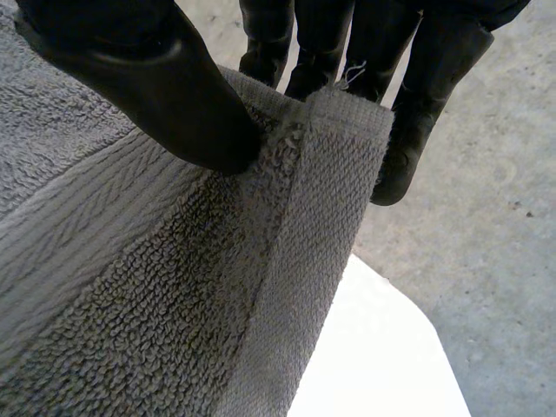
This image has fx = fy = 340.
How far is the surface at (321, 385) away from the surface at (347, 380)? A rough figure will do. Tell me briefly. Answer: Roughly 35 millimeters in a straight line.
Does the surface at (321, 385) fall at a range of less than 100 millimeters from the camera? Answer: No
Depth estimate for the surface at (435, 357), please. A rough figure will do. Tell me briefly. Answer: Roughly 421 millimeters.
